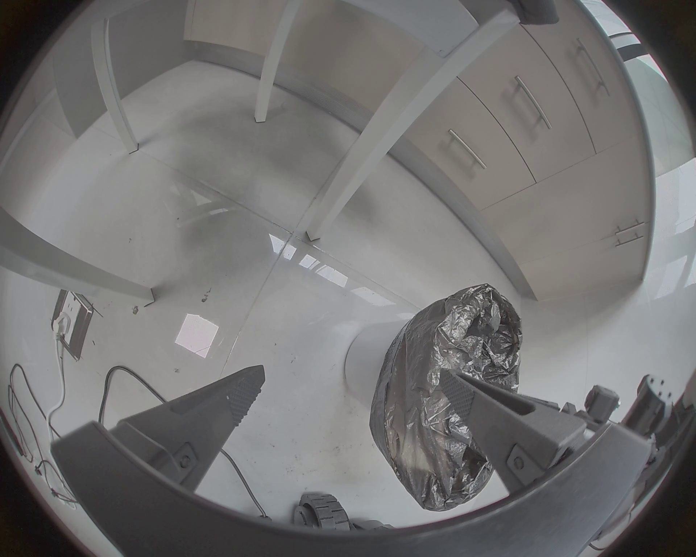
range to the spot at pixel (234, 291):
295 mm
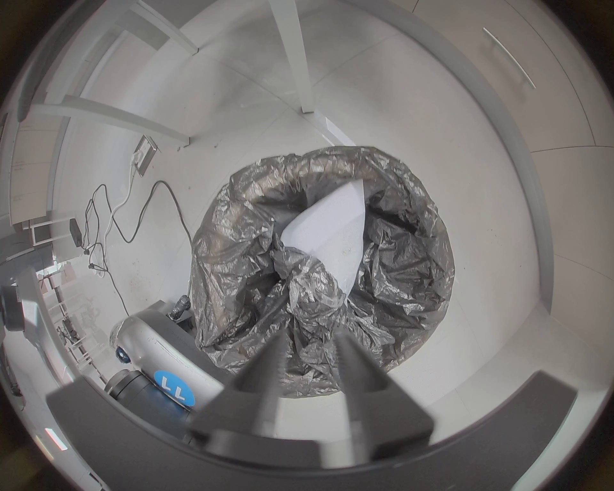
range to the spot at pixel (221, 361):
130 mm
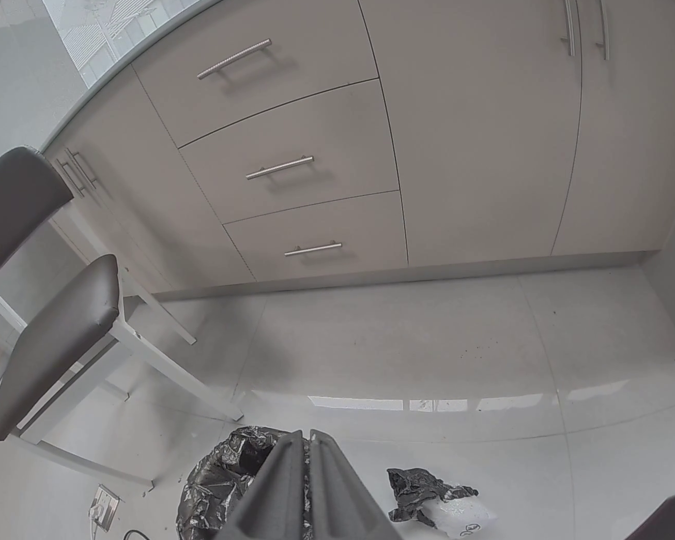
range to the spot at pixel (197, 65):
392 mm
